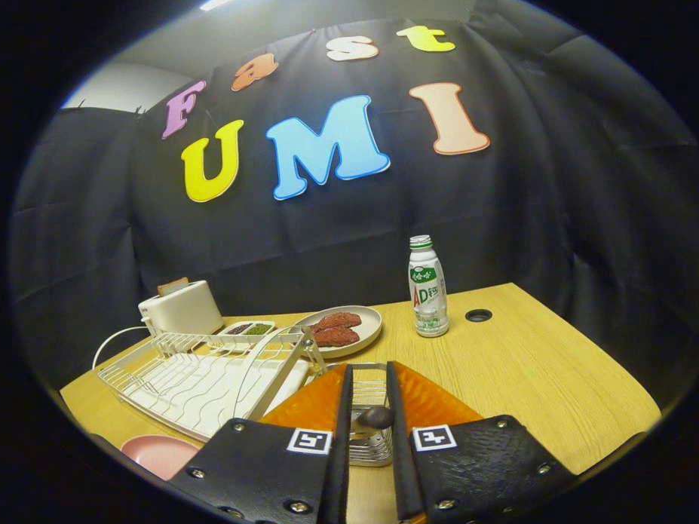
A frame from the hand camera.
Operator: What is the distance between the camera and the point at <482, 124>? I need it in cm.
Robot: 52.4 cm.
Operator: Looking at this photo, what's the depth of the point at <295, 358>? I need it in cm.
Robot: 31.0 cm.
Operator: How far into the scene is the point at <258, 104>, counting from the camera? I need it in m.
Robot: 0.661 m.
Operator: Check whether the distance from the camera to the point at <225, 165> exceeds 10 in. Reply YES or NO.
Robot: YES.
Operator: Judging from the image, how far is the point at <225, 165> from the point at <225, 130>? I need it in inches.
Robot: 6.9 in.
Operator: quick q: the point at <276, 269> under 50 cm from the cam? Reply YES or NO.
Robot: NO.
